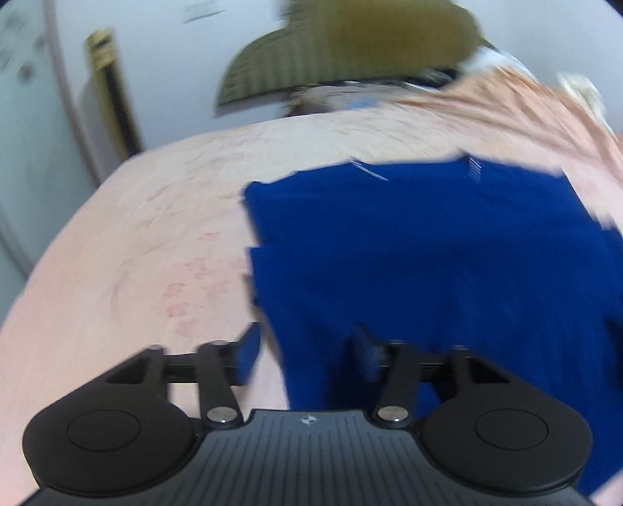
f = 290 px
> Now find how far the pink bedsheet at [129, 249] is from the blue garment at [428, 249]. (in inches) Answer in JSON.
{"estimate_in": 13.6}
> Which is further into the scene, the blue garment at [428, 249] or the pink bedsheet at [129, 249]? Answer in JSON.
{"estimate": "pink bedsheet"}
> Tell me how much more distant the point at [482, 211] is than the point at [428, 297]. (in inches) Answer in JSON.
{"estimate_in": 3.0}
